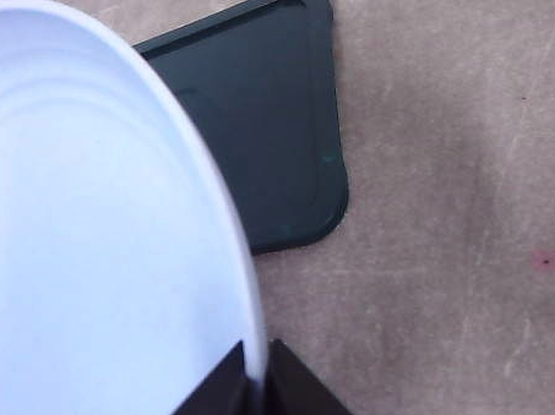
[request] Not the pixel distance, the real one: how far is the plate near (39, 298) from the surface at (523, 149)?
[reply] approx. 20.2 cm
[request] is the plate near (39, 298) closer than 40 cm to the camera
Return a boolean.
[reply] true
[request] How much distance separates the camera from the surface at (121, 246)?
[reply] approx. 15.9 cm
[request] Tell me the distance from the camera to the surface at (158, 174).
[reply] approx. 14.8 cm
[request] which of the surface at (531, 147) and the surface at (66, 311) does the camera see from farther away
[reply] the surface at (531, 147)
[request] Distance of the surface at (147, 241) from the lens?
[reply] approx. 15.3 cm
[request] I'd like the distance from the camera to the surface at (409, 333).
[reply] approx. 23.2 cm
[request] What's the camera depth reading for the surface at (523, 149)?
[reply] approx. 24.4 cm
